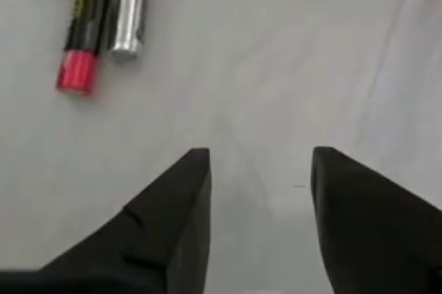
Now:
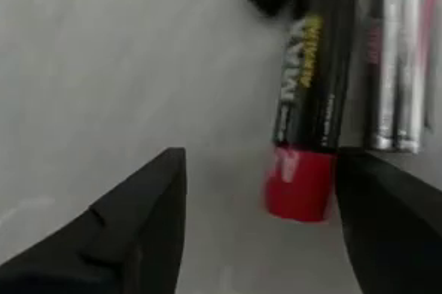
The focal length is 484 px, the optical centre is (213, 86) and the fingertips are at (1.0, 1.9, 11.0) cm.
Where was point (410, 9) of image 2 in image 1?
out of view
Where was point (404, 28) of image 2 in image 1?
out of view
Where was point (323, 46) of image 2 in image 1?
out of view
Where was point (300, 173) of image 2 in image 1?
[72, 62]
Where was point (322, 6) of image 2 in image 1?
out of view
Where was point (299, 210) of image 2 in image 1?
[73, 81]
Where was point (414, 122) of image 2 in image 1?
[132, 35]
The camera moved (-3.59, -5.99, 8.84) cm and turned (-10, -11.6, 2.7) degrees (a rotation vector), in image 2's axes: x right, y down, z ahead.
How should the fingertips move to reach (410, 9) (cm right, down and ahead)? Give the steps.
Match in image 1: out of view, so can't triangulate
Depth by eye ≈ 9.8 cm
Right of the camera = (x − centre x) × depth ÷ focal length = (410 − 213) × 9.8 ÷ 484 = 4.0 cm
Down from the camera = (y − centre y) × depth ÷ focal length = (9 − 86) × 9.8 ÷ 484 = -1.6 cm
From the fingertips = (right, down, depth) − fingertips = (4.0, -1.6, 9.8) − (1.0, 1.9, 11.0) = (3.0, -3.5, -1.2) cm
Between the fingers? no
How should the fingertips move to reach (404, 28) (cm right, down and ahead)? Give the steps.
Match in image 1: out of view, so can't triangulate
Depth by eye ≈ 9.8 cm
Right of the camera = (x − centre x) × depth ÷ focal length = (404 − 213) × 9.8 ÷ 484 = 3.9 cm
Down from the camera = (y − centre y) × depth ÷ focal length = (28 − 86) × 9.8 ÷ 484 = -1.2 cm
From the fingertips = (right, down, depth) − fingertips = (3.9, -1.2, 9.8) − (1.0, 1.9, 11.0) = (2.9, -3.1, -1.2) cm
Between the fingers? no
